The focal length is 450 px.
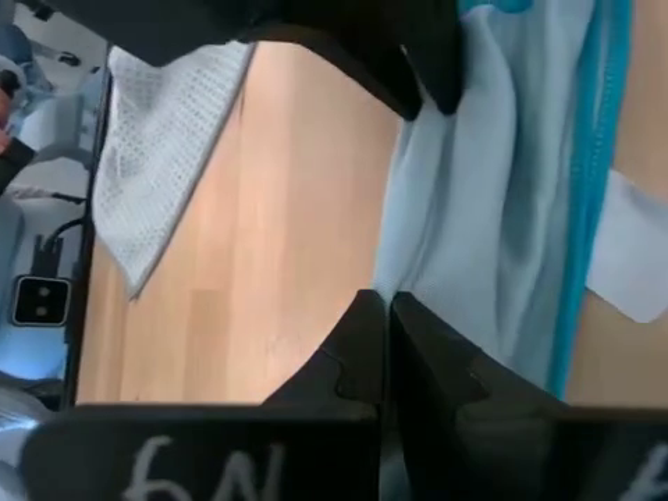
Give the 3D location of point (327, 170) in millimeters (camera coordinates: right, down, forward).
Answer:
(-3, -43, 242)

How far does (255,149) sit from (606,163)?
0.663ft

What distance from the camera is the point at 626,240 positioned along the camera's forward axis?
0.14 meters

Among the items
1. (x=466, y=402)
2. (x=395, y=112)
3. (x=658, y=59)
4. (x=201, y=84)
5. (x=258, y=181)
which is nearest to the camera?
(x=466, y=402)

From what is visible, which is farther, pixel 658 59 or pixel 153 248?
pixel 153 248

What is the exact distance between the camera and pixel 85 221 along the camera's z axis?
0.47 metres

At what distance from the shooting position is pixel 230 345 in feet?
0.91

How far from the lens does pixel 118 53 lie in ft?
1.17

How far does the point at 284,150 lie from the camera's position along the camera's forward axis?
269 millimetres

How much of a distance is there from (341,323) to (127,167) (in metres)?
0.38

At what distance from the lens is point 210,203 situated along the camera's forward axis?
0.32 m

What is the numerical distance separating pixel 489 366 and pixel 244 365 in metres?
0.22

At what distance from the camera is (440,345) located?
7.9 centimetres

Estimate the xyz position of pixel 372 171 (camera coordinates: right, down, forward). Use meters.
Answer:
(0.019, -0.038, 0.221)

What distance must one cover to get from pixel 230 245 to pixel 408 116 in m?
0.15

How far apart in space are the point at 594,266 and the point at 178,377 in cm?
26.8

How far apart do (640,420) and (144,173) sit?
0.41m

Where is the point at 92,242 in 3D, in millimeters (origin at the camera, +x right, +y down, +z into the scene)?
(-245, -8, 457)

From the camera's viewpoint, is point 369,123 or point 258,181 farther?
point 258,181

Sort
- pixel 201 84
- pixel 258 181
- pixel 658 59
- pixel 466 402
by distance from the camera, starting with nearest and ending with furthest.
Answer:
pixel 466 402, pixel 658 59, pixel 258 181, pixel 201 84

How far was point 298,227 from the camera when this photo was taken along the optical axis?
252 mm

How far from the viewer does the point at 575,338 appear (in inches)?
5.91

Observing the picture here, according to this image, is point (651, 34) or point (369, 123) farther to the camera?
point (369, 123)
